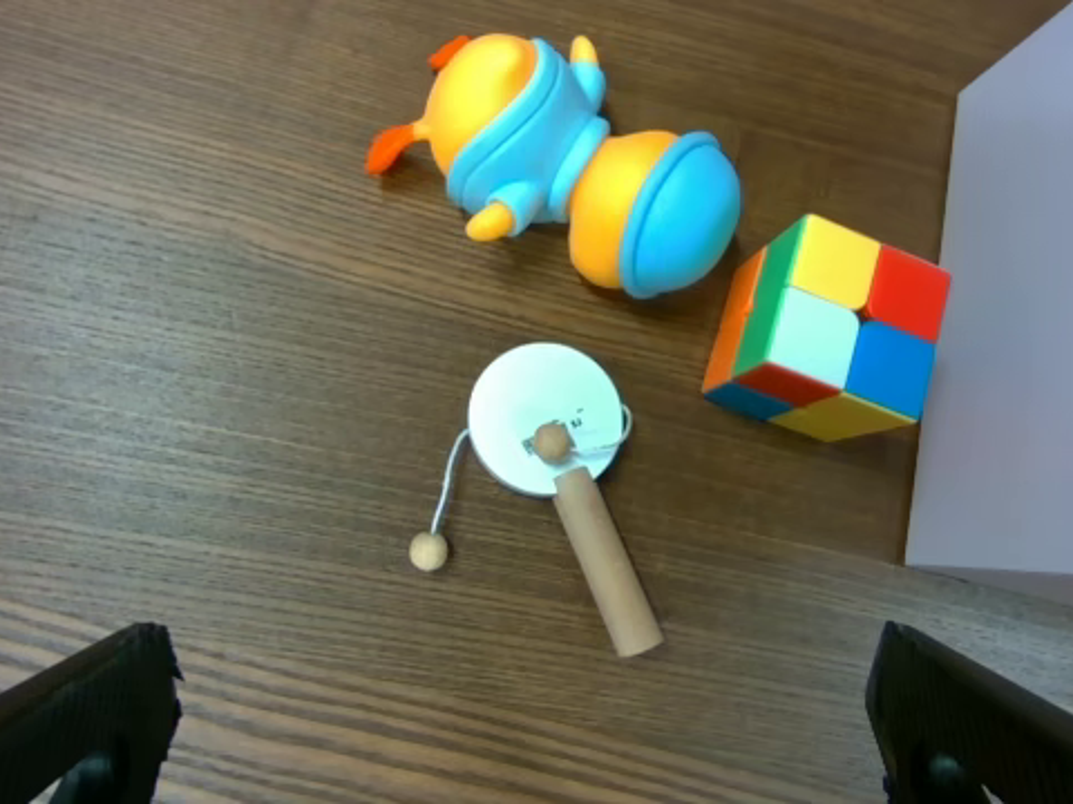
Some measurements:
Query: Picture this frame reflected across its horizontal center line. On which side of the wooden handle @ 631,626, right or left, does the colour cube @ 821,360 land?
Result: right
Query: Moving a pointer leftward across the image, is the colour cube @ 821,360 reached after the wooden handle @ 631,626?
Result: no
